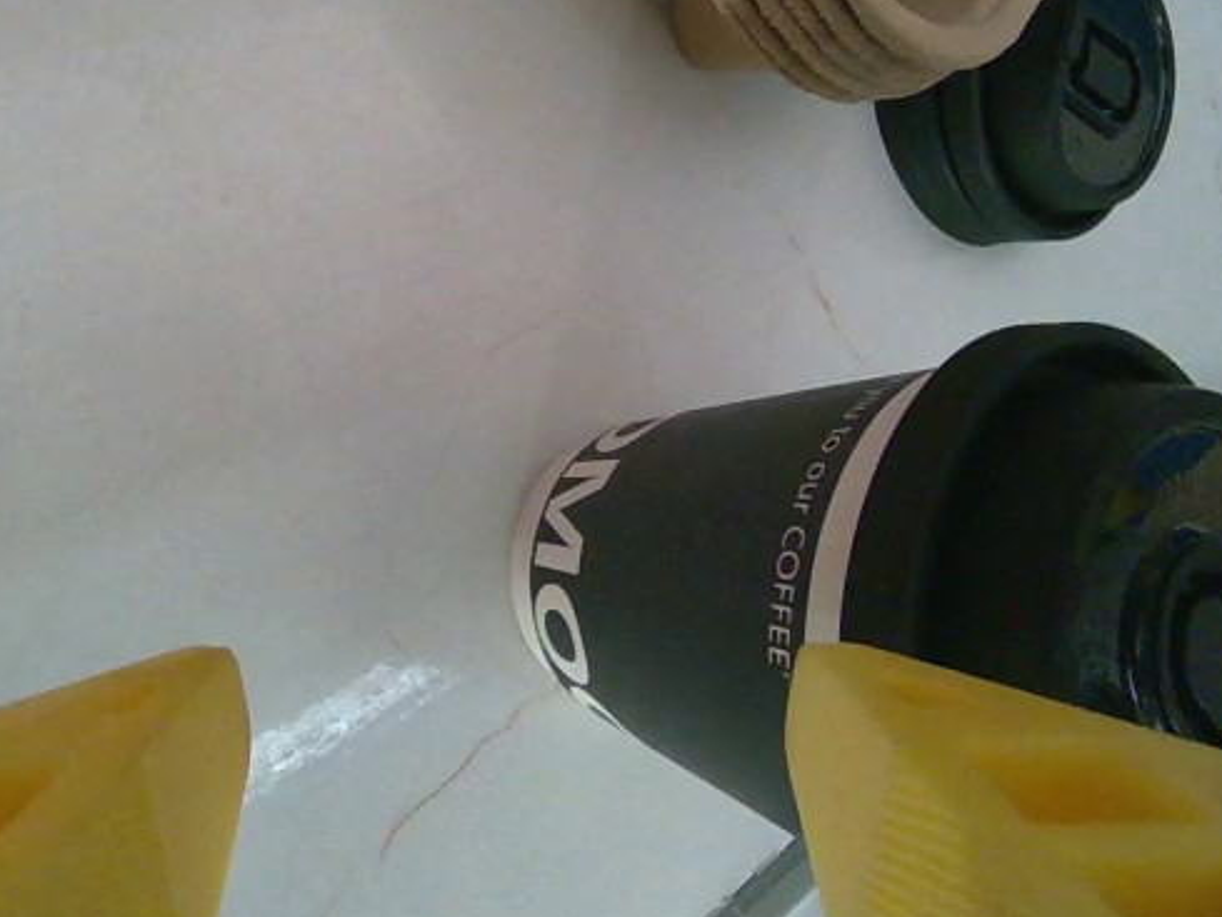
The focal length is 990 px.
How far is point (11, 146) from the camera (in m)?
0.168
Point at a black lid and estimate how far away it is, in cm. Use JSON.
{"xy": [1030, 143], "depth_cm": 25.8}
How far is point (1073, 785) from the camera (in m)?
0.071
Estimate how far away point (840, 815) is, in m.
0.081
